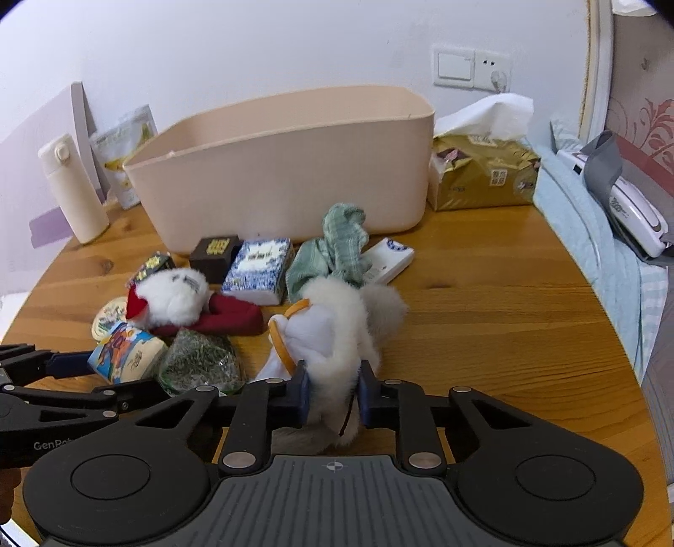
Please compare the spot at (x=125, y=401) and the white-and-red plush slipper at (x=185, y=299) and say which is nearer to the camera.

The spot at (x=125, y=401)

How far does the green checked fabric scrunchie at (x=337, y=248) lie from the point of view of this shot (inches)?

~8 in

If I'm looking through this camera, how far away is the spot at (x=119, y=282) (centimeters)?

~30 cm

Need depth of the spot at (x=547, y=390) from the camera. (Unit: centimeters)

~17 cm

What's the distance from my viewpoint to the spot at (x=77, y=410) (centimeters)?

~10 cm

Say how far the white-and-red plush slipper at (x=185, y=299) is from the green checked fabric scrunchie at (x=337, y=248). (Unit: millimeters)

~112 mm

